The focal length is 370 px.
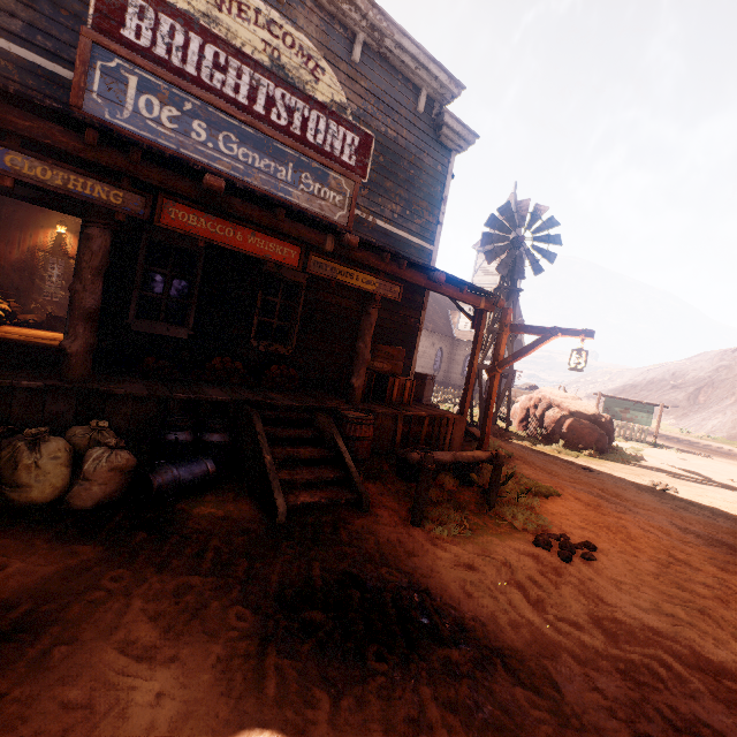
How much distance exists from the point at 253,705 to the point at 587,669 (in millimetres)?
2360

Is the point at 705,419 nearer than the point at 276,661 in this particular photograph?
No

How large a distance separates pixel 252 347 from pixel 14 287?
30.1 feet

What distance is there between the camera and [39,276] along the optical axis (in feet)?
36.4

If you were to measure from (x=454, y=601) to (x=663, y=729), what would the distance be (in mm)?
1446

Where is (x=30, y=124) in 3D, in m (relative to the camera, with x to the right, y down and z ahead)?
(-3.27, -2.36, 3.56)

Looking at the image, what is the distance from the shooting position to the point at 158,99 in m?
4.20

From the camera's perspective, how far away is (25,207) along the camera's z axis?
35.3 feet

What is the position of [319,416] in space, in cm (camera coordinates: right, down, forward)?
(-76, 74, 570)

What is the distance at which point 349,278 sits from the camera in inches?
238

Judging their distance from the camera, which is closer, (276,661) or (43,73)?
(276,661)

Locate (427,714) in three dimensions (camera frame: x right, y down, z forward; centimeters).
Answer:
(34, 198, 211)

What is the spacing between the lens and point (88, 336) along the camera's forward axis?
4.23 meters

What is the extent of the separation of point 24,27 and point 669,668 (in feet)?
32.5

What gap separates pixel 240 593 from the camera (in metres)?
2.82

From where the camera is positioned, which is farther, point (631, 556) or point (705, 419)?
point (705, 419)

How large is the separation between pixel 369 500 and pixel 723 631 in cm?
366

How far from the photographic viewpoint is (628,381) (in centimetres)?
6381

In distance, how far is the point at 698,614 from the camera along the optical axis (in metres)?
3.70

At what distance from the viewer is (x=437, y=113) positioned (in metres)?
9.02

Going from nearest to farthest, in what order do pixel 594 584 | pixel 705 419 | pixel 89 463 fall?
pixel 89 463, pixel 594 584, pixel 705 419

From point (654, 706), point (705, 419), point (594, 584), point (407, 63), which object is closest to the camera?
point (654, 706)

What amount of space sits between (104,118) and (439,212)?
7.54 meters
